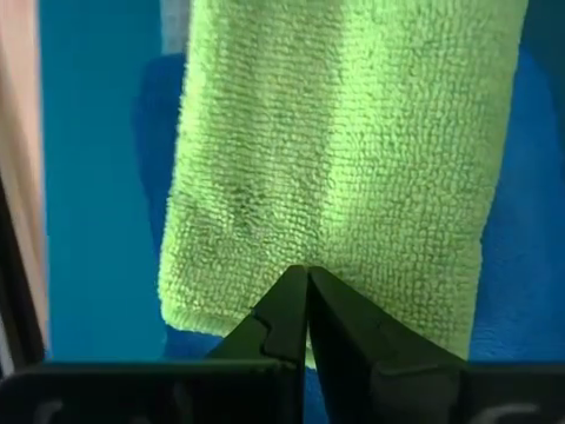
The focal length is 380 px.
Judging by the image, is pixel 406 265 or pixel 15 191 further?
pixel 15 191

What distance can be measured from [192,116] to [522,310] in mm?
121

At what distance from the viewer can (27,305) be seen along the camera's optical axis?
198 millimetres

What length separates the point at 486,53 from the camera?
9.7 cm

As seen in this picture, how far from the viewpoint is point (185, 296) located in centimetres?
11.0

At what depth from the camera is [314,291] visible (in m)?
0.089

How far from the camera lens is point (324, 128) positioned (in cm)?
10.7

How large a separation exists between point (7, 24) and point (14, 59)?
1.9 centimetres

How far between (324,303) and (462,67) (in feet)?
0.225

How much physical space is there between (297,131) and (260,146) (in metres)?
0.011

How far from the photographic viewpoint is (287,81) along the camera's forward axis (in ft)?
0.353

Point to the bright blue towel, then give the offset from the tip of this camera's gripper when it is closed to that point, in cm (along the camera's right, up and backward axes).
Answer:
[545, 249], offset (8.0, 0.8, -1.7)

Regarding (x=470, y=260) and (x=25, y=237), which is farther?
(x=25, y=237)

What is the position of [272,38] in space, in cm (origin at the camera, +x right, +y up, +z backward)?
(-0.3, 4.8, -10.6)

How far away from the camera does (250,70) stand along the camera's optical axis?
0.350 ft

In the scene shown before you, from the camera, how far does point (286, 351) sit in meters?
0.060

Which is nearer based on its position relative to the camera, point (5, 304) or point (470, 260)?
point (470, 260)

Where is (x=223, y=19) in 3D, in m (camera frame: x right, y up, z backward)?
(-0.016, 0.053, -0.104)
